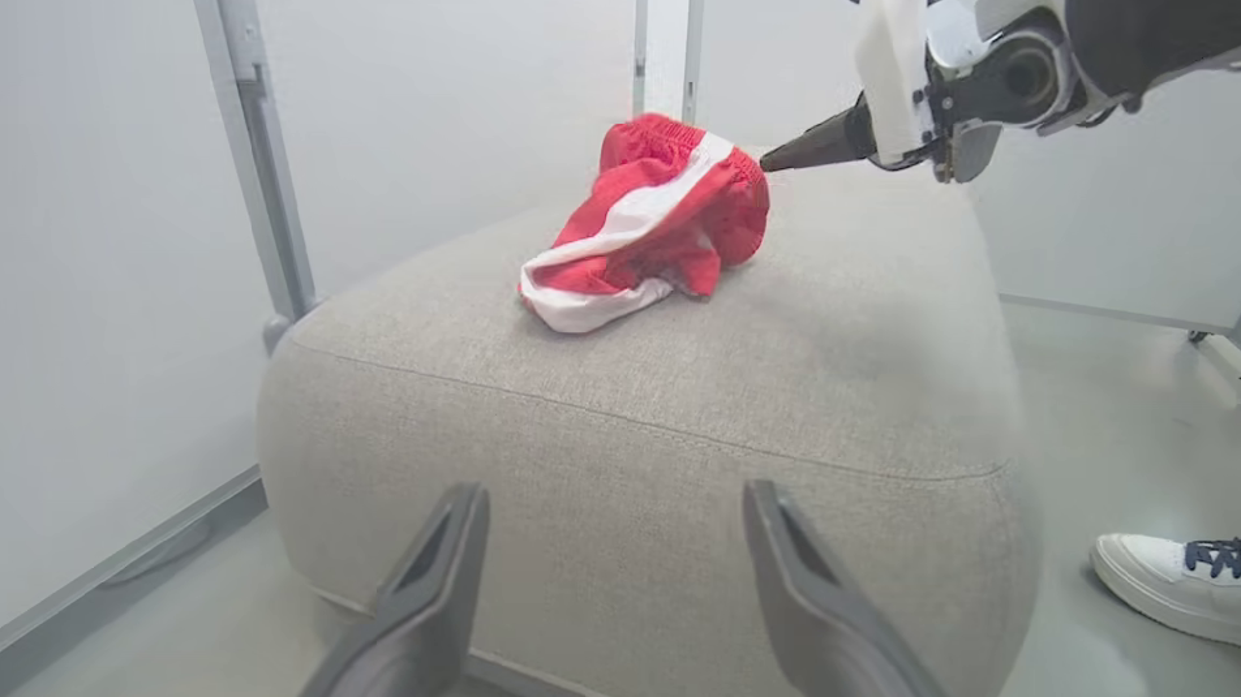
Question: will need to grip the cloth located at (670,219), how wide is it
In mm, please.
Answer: 102

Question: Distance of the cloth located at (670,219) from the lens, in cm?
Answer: 40

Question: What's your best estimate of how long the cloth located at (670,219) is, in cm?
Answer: 15

